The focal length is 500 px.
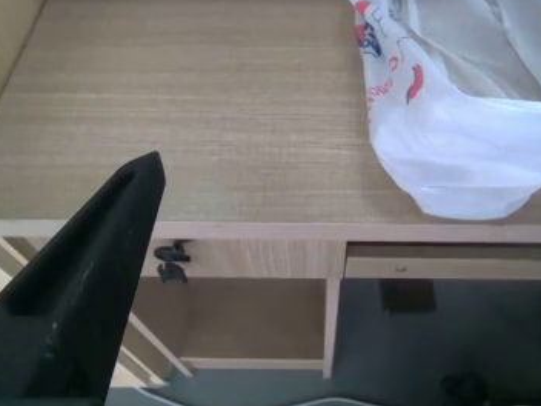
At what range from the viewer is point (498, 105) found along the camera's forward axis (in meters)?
0.283

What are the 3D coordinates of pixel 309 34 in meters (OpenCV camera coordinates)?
(0.039, -0.164, 0.487)

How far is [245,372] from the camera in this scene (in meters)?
1.007

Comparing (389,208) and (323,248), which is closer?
(389,208)

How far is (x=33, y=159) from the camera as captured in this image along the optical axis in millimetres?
426

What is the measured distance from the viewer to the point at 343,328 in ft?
3.401

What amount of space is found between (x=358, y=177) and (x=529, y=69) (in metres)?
0.189

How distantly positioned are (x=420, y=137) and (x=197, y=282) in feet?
2.340

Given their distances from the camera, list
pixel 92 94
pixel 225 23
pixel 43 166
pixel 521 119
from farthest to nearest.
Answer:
pixel 225 23
pixel 92 94
pixel 43 166
pixel 521 119

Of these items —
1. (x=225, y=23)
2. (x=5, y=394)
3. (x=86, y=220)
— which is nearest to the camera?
(x=5, y=394)

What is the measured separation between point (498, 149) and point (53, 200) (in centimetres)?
32.7

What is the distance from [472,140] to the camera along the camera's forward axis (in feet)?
1.000

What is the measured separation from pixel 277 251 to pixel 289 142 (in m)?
0.097

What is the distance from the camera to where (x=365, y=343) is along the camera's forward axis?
1.014 metres

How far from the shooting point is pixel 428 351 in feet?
3.272

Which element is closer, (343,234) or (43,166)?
(343,234)

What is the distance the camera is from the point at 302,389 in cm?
98.3

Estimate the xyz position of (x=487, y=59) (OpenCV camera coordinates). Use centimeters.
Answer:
(20.1, -13.2, 44.6)

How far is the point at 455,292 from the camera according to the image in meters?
1.054

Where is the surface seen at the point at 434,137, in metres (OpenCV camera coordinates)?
(0.106, -0.042, 0.317)

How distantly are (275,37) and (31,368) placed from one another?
0.455 meters

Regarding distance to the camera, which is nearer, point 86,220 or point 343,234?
point 86,220

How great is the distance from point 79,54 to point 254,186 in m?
0.229
